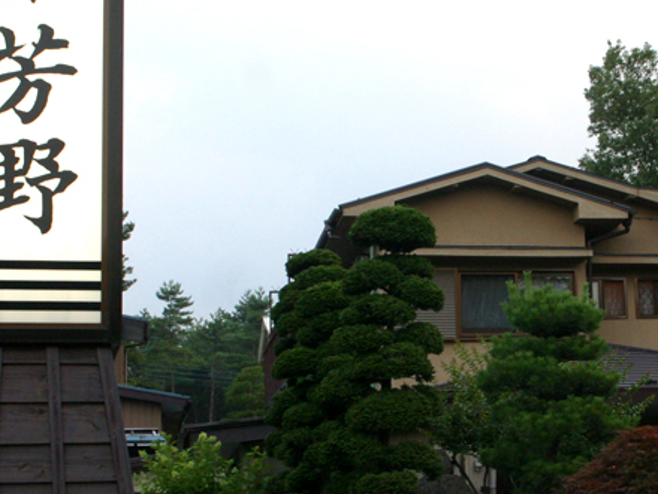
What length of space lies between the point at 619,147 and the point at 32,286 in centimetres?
2927

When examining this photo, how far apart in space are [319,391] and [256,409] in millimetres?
35312

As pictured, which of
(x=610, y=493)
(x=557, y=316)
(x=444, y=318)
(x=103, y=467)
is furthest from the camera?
(x=444, y=318)

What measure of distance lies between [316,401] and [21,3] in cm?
706

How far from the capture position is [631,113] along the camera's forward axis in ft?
113

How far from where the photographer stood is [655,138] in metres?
33.6

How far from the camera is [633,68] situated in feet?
115

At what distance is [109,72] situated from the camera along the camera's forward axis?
7.46 m

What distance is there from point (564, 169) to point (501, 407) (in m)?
7.27

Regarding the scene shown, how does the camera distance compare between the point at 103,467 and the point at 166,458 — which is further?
the point at 166,458

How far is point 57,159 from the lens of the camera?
7.37m

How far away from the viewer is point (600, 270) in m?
18.4

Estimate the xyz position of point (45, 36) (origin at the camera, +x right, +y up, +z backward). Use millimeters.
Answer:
(-1766, 1325, -7471)

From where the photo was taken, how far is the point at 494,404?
13.1 metres

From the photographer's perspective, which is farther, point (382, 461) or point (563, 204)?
point (563, 204)

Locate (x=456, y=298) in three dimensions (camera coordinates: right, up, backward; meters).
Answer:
(1.97, -0.80, -17.70)

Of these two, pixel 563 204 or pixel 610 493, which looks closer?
pixel 610 493

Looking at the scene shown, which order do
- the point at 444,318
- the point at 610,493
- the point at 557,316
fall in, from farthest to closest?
the point at 444,318
the point at 557,316
the point at 610,493

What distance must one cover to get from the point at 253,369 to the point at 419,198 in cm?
3494

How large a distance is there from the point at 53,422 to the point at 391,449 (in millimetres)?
6191

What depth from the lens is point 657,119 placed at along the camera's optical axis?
33228 millimetres

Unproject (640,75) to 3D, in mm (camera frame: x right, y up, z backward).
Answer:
(9715, 5349, -34968)

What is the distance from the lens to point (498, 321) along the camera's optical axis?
1779cm
